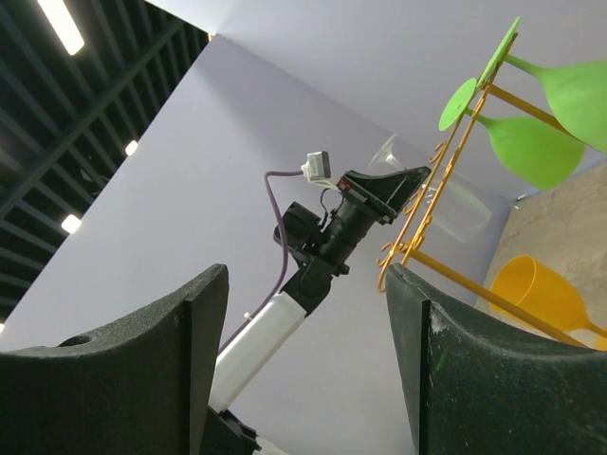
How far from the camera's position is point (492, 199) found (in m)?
1.01

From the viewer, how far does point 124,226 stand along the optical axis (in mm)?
889

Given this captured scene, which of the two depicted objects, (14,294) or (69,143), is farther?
(14,294)

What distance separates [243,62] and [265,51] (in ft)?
0.23

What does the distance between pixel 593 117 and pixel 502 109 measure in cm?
45.1

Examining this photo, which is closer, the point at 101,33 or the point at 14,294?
the point at 101,33

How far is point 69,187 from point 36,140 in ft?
1.76

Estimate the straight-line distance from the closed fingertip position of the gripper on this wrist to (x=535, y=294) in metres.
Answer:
0.39

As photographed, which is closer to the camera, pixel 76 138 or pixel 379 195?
pixel 379 195

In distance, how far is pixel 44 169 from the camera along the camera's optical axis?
88.65 inches

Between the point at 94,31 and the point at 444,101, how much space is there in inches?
88.72

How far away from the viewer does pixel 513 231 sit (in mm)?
883

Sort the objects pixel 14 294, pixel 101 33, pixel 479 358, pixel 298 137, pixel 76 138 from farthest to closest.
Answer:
pixel 14 294, pixel 76 138, pixel 101 33, pixel 298 137, pixel 479 358

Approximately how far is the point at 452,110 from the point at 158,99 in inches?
121.94

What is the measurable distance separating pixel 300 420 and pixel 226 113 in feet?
2.51

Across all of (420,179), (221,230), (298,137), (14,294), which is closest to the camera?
(420,179)

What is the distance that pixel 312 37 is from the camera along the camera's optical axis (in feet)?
2.81

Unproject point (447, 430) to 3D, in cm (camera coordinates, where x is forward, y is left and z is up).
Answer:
(8.4, -3.1, -4.5)

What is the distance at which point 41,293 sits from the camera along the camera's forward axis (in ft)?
2.74

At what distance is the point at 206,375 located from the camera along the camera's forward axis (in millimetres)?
118

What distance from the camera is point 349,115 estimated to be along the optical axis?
1.00 metres

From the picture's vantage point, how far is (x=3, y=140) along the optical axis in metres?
2.00

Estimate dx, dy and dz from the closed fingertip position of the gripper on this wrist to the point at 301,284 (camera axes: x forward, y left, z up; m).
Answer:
(0.389, 0.011, -0.059)

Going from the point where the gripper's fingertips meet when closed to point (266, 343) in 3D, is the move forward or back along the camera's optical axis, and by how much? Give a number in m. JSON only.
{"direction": "forward", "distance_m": 0.371}

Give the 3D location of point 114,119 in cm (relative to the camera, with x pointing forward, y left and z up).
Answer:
(272.5, 144.4, 83.3)

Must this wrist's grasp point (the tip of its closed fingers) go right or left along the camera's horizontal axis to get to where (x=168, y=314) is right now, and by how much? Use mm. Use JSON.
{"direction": "left", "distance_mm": 34}

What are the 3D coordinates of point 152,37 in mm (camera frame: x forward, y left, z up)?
(2600, 1112, 1379)
